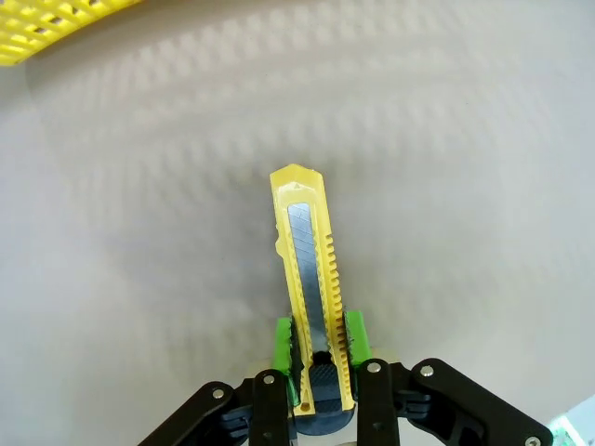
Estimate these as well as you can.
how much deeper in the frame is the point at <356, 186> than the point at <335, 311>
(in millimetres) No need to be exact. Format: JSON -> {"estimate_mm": 25}
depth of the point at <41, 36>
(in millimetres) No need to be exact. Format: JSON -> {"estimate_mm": 132}
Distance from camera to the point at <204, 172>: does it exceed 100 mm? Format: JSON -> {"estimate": true}
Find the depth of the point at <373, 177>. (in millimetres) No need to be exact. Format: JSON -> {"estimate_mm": 161}
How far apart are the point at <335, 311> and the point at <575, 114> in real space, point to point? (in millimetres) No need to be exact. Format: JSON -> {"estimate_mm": 194}
